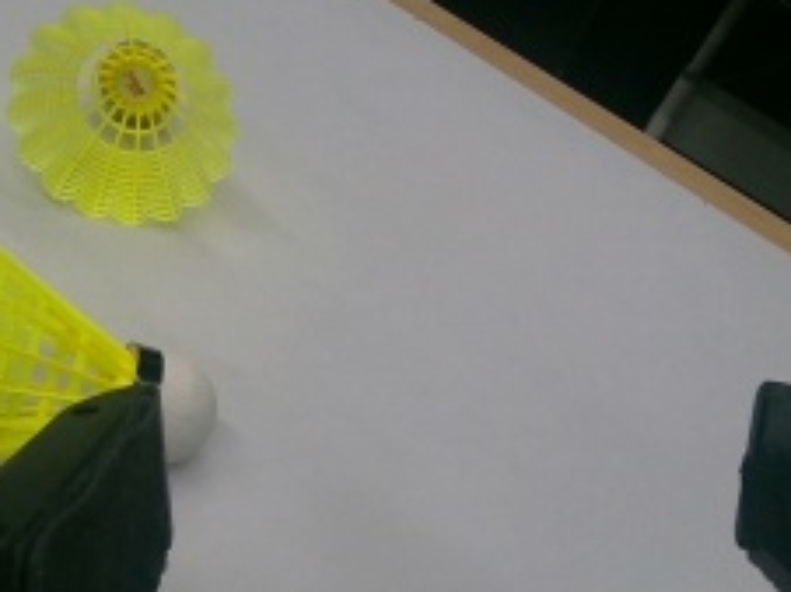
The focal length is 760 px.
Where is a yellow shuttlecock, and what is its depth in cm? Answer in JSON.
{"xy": [117, 110], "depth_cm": 26.4}
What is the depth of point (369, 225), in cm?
28.5
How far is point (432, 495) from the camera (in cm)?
20.8
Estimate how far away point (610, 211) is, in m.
0.364
